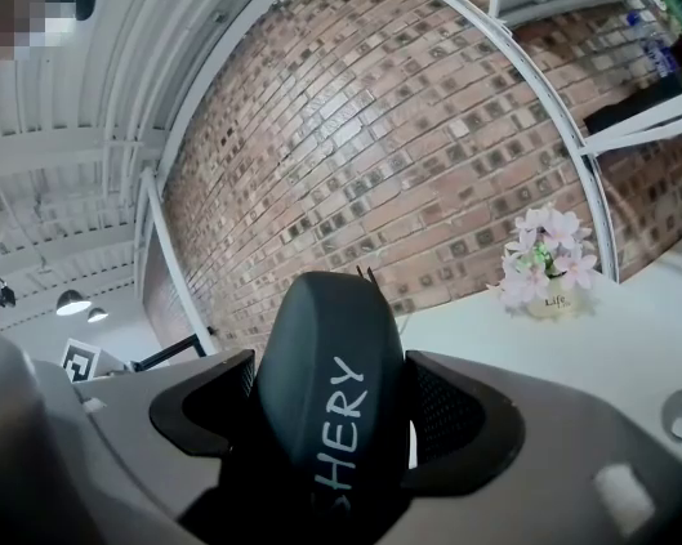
The case at [333, 372] appears at a camera distance of 0.065m.
The scene depth at point [369, 115] is 0.495m.
Checking point [471, 356] against point [342, 331], the farther from the camera turns out to be point [471, 356].
In this image, the depth of point [395, 304] is roughly 0.654m.
A straight line from point [419, 375] to the case at [333, 372] would be 0.038m long.
The offset in depth of point [194, 155] relative to point [419, 375] is 0.890m.
Taking depth into account, point [313, 374] and point [395, 304] are 0.626m apart.
The scene depth at point [313, 374] is 0.064m.
